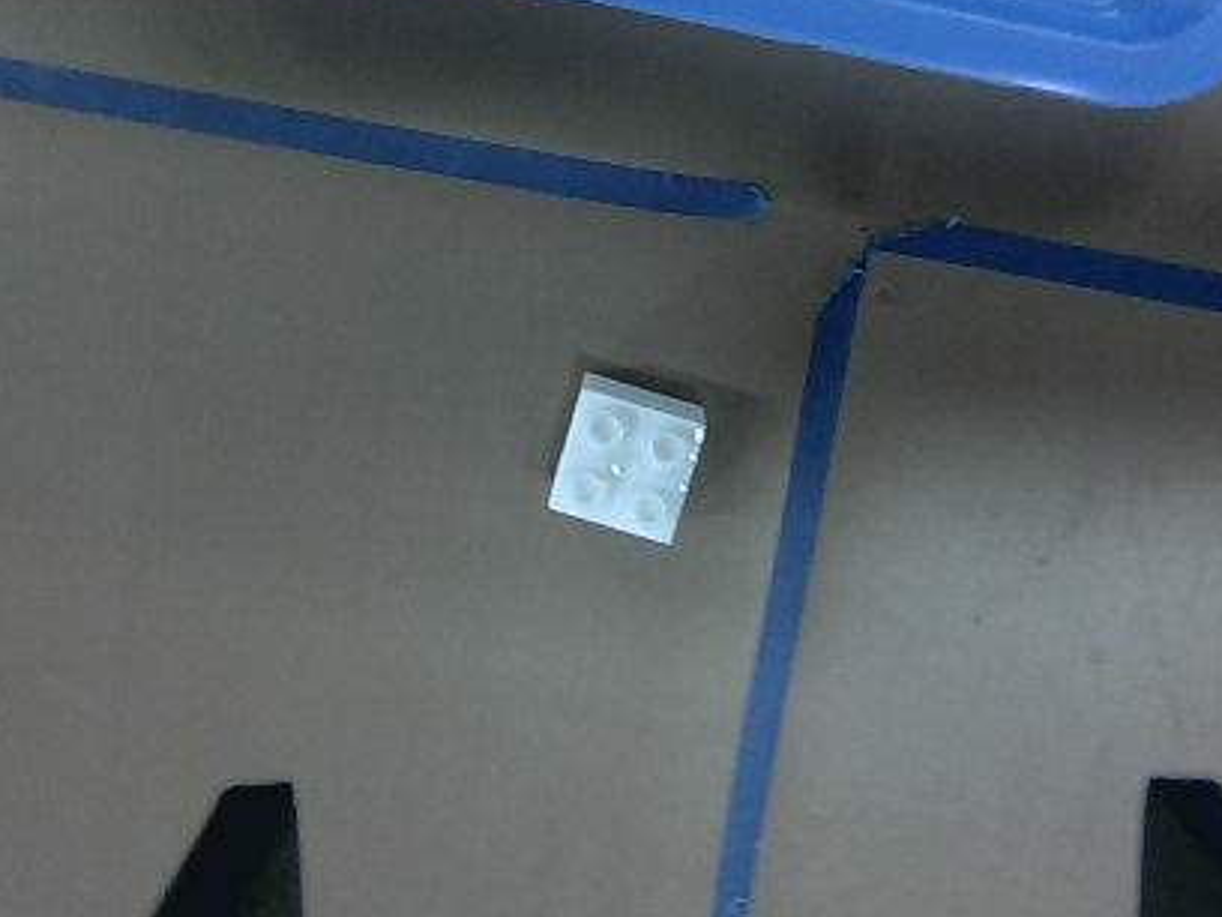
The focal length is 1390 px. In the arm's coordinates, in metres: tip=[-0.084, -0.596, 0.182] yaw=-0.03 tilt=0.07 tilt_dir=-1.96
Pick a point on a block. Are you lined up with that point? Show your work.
Block: pixel (630, 462)
Going straight down, the gripper lands at: (687, 412)
Gap right in the image ≈ -0.014 m
Gap up in the image ≈ -0.012 m
Image right, in the arm's axes = (cos(yaw), sin(yaw)) = (cos(-0.03), sin(-0.03)) = (1.000, -0.030)
Image up, in the arm's axes = (-sin(yaw), cos(yaw)) = (0.030, 1.000)
Move = gap right · image right + gap up · image up = -0.014 · (1.000, -0.030) + (-0.012) · (0.030, 1.000) = (-0.014, -0.012) m
Target = tip + move = (-0.084, -0.596) + (-0.014, -0.012) = (-0.098, -0.608) m
Length of the move = √((-0.014)² + (-0.012)²) = 0.018 m
Lined up (within 0.02 m)? 0.018 < 0.02, so yes
